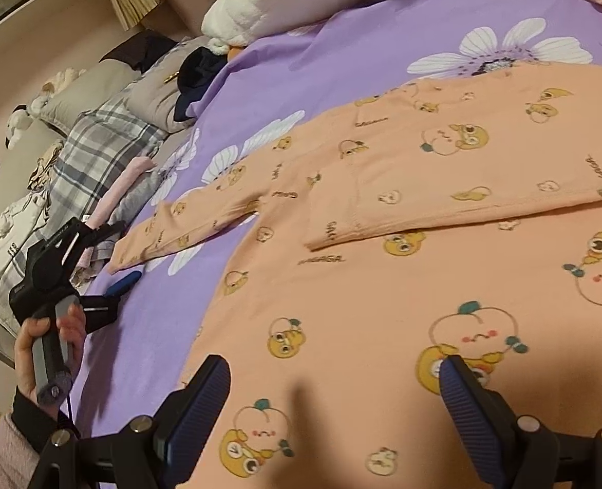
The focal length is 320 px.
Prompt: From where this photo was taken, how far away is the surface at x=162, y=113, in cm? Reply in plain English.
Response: The surface at x=162, y=113 is at a depth of 82.3 cm.

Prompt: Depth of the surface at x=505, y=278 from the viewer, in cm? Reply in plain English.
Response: The surface at x=505, y=278 appears at a camera distance of 12.1 cm.

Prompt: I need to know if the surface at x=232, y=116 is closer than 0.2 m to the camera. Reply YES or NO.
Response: NO.

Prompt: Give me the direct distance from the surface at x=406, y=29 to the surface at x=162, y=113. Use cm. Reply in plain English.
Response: A straight line from the surface at x=406, y=29 to the surface at x=162, y=113 would be 72.7 cm long.

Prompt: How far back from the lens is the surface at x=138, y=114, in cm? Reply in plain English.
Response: Seen from the camera, the surface at x=138, y=114 lies at a depth of 84.8 cm.

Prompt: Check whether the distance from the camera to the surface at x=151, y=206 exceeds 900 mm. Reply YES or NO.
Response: NO.

